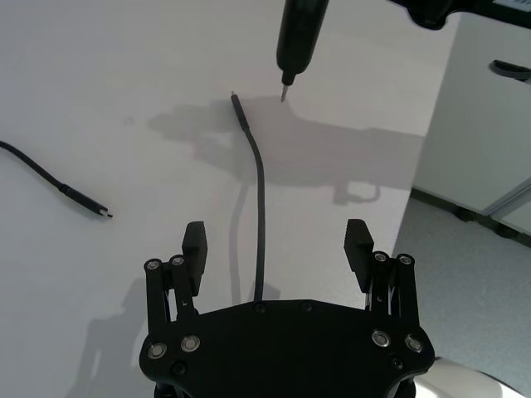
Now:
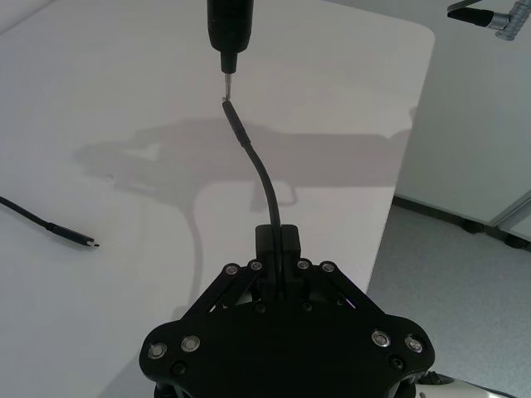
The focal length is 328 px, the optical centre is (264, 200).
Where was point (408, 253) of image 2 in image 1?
[401, 237]
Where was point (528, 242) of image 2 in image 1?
[518, 232]
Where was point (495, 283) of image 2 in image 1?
[483, 270]
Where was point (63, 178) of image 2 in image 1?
[78, 135]
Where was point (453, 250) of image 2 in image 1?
[445, 237]
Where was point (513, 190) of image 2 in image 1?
[510, 180]
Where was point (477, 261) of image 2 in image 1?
[467, 248]
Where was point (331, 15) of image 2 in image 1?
out of view
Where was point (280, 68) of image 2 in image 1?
hidden
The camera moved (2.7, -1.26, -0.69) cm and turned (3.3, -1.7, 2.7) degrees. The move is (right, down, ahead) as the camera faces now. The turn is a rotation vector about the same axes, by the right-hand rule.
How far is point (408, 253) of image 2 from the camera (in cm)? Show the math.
Match in image 1: (401, 237)
Lens distortion: small
With the camera's turn undone = (401, 237) rotated by (-3.3, 1.7, -2.7) degrees = (416, 250)
Shift in x = 416 − 408 = 8 px, too small to triangulate
Depth ≈ 125.9 cm
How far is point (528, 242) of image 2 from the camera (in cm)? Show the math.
Match in image 1: (518, 232)
Lens distortion: small
With the camera's turn undone = (518, 232) rotated by (-3.3, 1.7, -2.7) degrees = (537, 240)
Shift in x = 537 − 528 = 9 px, too small to triangulate
Depth ≈ 130.2 cm
